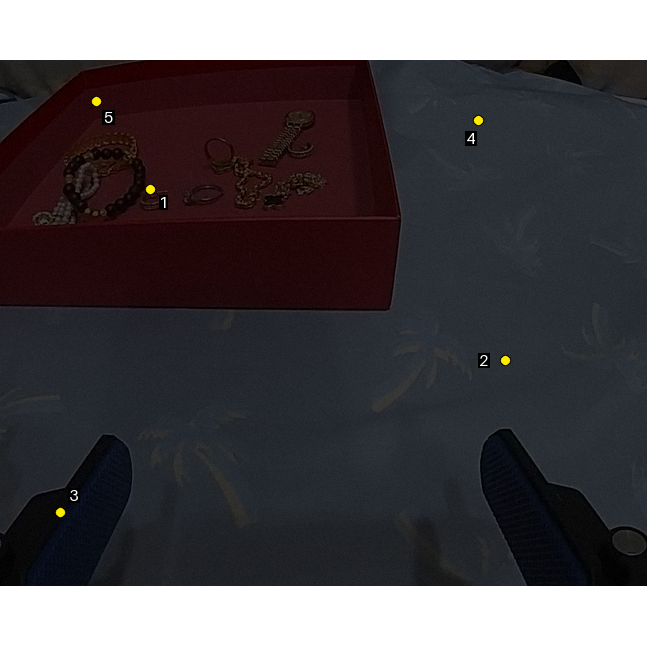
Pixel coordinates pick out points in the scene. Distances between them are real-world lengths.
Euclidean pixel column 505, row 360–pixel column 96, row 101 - 38 cm
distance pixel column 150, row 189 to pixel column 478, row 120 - 24 cm
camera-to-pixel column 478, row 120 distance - 34 cm
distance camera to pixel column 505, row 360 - 20 cm
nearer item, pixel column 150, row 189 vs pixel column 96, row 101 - pixel column 150, row 189
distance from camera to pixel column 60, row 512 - 7 cm
